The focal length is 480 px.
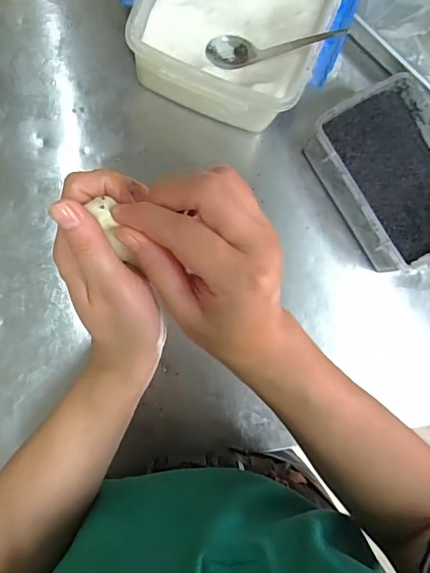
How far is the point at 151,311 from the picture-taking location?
0.882 feet

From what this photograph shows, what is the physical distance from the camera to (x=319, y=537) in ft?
0.941

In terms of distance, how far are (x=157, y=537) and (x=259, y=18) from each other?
0.606m

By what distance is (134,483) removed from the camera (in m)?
0.367

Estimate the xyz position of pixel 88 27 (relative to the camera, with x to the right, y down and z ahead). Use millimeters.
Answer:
(-166, -336, 609)

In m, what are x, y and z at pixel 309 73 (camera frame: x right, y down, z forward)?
(0.100, -0.232, 0.537)

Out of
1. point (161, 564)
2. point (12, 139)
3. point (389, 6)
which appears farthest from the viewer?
point (389, 6)

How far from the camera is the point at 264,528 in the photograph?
11.22 inches

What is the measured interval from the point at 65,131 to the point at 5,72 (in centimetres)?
11.0

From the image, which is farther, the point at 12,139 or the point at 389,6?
the point at 389,6

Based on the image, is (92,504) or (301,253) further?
(301,253)

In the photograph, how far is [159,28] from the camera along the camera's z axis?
567mm

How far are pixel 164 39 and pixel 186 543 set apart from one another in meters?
0.540

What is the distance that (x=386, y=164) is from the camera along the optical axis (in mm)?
601

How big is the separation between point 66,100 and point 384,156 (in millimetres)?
398

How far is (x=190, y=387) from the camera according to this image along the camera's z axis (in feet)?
1.840

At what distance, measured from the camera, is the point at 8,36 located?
0.589 metres

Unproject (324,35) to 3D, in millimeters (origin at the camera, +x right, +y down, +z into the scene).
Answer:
(120, -281, 556)

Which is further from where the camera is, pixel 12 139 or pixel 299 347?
pixel 12 139

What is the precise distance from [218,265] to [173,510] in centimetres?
17.0

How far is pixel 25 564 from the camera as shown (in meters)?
0.294

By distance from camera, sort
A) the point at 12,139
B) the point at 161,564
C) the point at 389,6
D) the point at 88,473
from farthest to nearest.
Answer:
the point at 389,6
the point at 12,139
the point at 88,473
the point at 161,564

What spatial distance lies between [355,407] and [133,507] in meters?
0.164
